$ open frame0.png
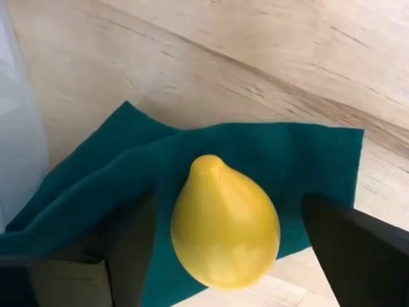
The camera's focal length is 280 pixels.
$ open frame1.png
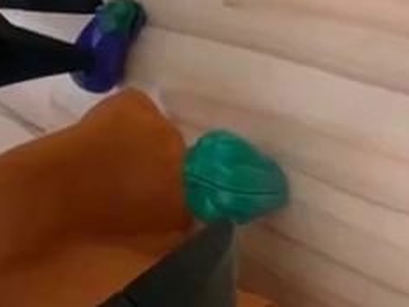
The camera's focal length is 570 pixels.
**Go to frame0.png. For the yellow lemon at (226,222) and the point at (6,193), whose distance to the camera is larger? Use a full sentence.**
Given the yellow lemon at (226,222) and the point at (6,193), the farther one from the lens is the point at (6,193).

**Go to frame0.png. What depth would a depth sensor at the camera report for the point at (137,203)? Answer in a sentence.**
The camera's distance to the point at (137,203) comes out to 9.0cm.

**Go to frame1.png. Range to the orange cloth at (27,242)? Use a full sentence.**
The orange cloth at (27,242) lies at roughly 28.2cm from the camera.

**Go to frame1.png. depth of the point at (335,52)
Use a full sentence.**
From where the picture was taken, the point at (335,52) is about 29.2cm away.

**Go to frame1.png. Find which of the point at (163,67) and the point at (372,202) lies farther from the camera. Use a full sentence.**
Checking the point at (163,67) against the point at (372,202), the farther from the camera turns out to be the point at (163,67).

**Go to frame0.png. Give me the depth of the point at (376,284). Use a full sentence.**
The distance from the camera to the point at (376,284) is 7.1cm.

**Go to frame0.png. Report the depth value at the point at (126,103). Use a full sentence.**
Seen from the camera, the point at (126,103) lies at a depth of 12.4cm.

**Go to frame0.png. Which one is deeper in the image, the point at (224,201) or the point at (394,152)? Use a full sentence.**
Of the point at (394,152) and the point at (224,201), the more remote from the camera is the point at (394,152).

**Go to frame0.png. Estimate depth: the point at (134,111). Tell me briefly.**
The point at (134,111) appears at a camera distance of 12.3cm.

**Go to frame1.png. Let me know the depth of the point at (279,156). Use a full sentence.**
From where the picture was taken, the point at (279,156) is about 32.5cm away.

